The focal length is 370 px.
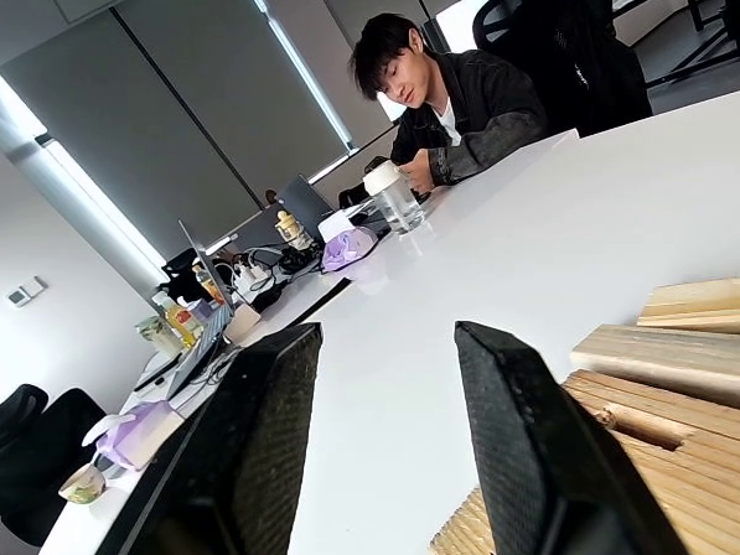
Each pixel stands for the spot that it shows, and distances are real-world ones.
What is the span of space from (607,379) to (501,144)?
0.78 m

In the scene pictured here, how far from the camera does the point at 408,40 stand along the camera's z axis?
0.97 meters

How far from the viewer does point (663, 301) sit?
231mm

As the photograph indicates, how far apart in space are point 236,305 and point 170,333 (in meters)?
0.33

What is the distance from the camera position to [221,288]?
92.4 centimetres

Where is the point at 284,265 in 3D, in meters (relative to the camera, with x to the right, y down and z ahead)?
(-0.265, -0.035, 1.175)

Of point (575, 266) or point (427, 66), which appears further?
point (427, 66)

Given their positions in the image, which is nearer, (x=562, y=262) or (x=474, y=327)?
(x=474, y=327)

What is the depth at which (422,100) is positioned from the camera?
101.5 centimetres

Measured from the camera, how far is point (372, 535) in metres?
0.23

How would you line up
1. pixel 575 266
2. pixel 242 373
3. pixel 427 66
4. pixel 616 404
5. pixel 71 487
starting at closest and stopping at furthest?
1. pixel 242 373
2. pixel 616 404
3. pixel 575 266
4. pixel 71 487
5. pixel 427 66

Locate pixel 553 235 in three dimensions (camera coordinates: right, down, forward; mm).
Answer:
(215, -48, 444)

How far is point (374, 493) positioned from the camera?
26.1 centimetres

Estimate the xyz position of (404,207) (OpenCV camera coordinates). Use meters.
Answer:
(0.076, -0.151, 0.828)

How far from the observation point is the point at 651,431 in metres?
0.17

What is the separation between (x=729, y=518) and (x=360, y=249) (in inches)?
30.54

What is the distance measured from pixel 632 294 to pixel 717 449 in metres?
0.17

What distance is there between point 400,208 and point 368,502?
65.0 cm

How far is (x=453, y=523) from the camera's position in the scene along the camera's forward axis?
0.585 ft

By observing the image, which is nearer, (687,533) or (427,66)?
(687,533)

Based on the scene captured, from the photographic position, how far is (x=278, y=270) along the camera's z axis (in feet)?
4.25

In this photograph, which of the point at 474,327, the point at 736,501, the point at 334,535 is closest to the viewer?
the point at 474,327

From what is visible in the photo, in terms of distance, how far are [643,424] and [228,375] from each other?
0.629 feet
